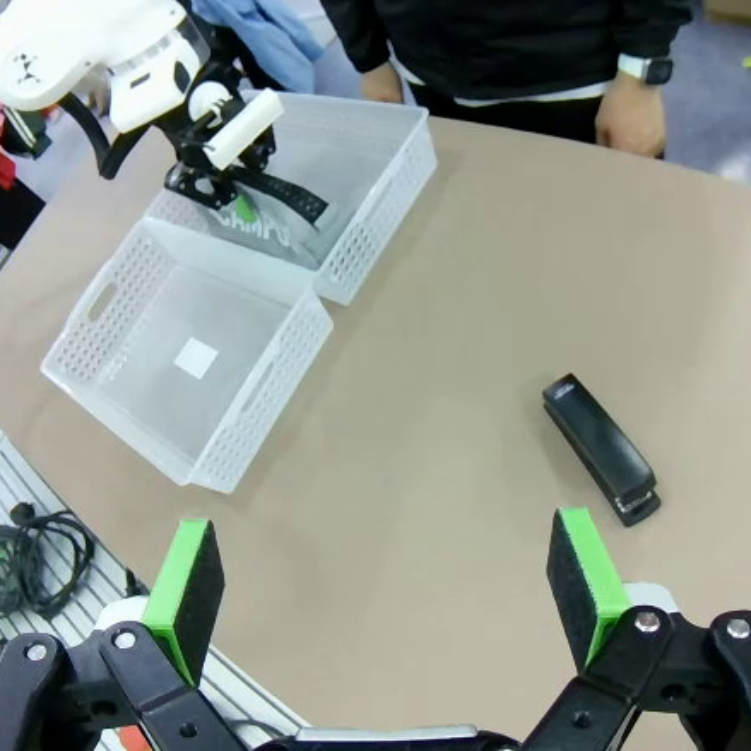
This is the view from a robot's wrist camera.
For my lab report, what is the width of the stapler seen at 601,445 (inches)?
~1.4 inches.
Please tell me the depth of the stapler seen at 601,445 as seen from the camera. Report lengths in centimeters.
~40.6 centimeters.
